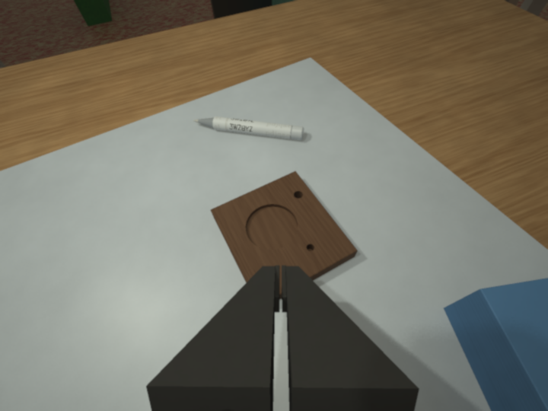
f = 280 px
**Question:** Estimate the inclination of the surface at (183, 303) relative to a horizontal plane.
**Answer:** ~0 degrees.

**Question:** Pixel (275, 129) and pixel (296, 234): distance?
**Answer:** ~111mm.

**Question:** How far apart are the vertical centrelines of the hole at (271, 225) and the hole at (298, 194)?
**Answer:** ~34mm.

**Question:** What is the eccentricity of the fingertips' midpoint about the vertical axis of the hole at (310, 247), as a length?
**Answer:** ~34mm.

